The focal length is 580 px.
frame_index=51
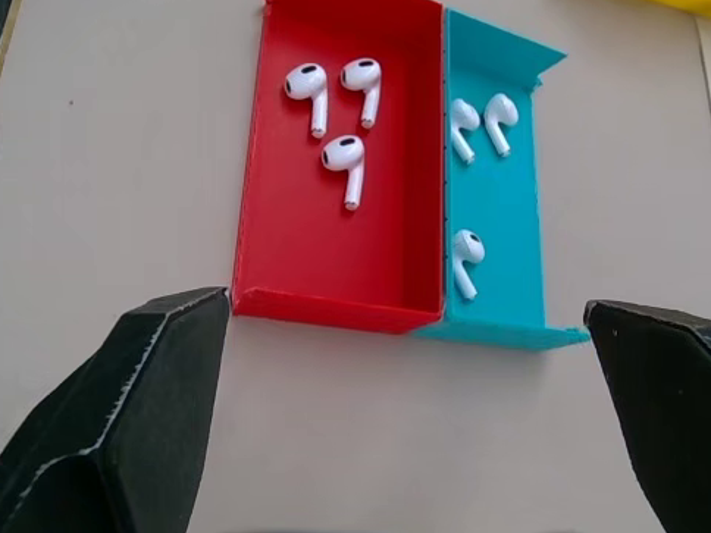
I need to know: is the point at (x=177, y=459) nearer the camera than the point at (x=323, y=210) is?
yep
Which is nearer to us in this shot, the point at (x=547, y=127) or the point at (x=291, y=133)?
The point at (x=291, y=133) is closer.
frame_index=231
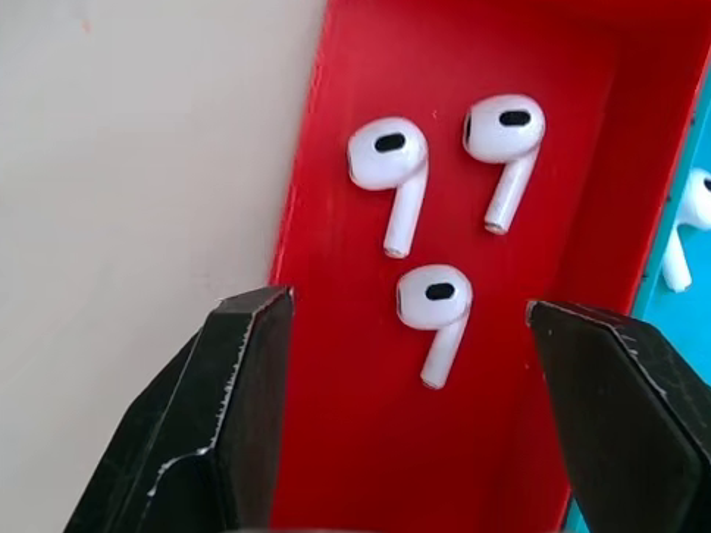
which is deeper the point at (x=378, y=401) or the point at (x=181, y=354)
The point at (x=378, y=401) is further away.
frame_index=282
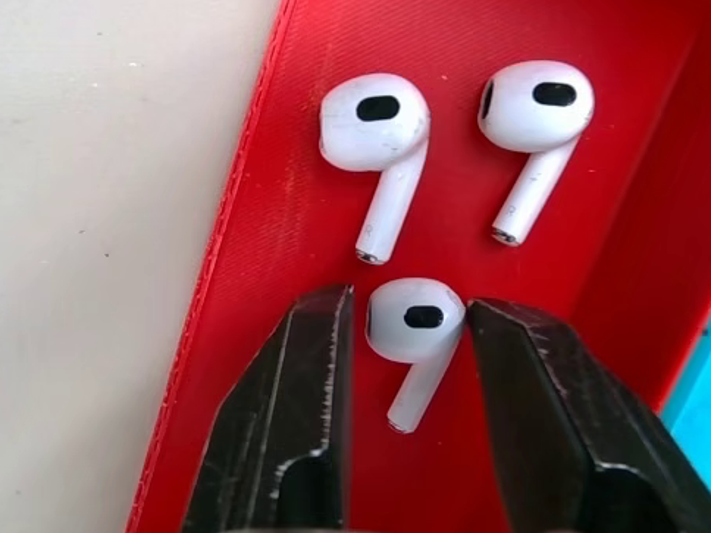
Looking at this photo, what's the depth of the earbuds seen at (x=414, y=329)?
Somewhere near 99 mm.
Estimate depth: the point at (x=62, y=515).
Roughly 112 mm.
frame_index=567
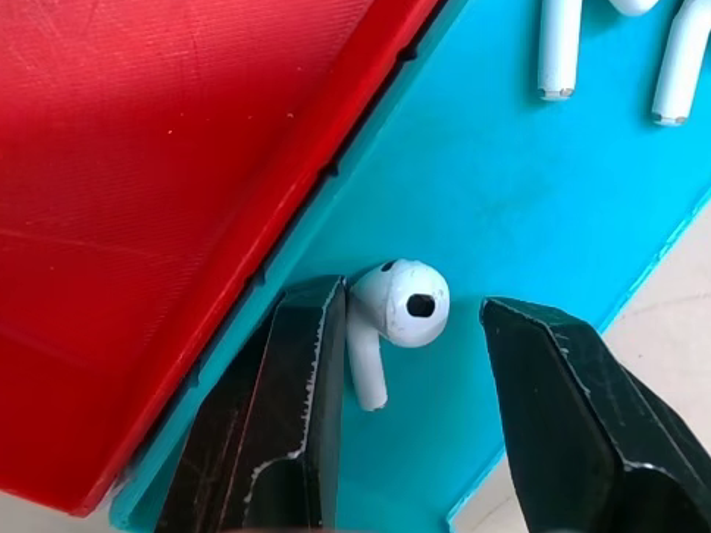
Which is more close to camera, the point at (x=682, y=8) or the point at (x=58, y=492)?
The point at (x=58, y=492), by the look of it.
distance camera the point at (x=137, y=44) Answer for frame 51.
The camera is 236 mm from the point at (x=137, y=44).
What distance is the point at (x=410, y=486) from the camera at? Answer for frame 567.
The camera is 116 mm from the point at (x=410, y=486).
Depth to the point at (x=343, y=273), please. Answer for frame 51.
Roughly 238 mm from the viewpoint.
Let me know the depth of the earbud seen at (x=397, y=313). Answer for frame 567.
It's 91 mm away.
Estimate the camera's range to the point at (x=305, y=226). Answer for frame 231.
Depth: 137 mm.
